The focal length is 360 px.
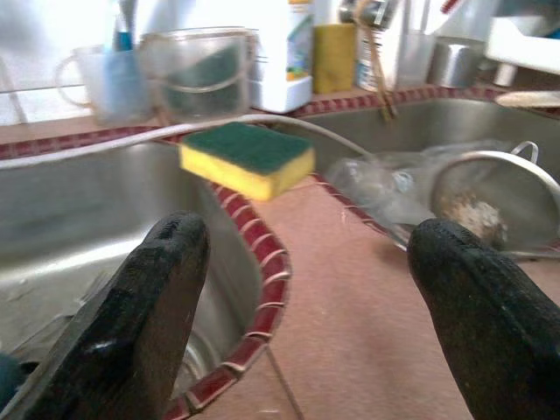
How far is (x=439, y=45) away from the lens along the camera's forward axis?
555 mm

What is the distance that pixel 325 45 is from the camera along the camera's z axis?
492 mm

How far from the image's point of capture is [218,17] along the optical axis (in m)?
0.446

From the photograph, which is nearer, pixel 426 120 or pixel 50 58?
pixel 50 58

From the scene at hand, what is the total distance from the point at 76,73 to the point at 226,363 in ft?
1.315

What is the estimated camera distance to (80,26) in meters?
0.391

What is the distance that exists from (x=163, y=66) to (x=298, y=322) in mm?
302

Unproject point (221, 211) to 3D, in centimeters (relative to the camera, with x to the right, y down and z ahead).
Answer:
(-4.9, 0.3, 28.5)

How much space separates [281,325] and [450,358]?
0.101 meters

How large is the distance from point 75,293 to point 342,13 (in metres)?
0.507

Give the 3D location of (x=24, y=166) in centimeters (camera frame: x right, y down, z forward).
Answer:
(-25.4, -4.0, 34.5)

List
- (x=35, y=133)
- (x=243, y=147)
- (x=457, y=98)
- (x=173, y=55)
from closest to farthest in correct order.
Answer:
(x=243, y=147) → (x=173, y=55) → (x=35, y=133) → (x=457, y=98)

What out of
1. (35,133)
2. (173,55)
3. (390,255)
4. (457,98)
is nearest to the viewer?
(390,255)

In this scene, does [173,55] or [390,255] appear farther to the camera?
[173,55]

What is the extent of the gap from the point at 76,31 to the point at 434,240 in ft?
1.490

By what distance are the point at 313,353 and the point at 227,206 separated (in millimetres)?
147

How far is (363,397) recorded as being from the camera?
0.461 feet

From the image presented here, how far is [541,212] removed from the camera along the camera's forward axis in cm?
45.7

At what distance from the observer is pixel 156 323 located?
6.5cm

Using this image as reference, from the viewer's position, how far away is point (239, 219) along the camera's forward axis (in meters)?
0.260

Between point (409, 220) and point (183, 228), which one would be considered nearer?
point (183, 228)

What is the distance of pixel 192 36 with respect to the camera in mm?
350

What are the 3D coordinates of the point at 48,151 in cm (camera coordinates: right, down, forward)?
(-24.3, -5.8, 36.3)
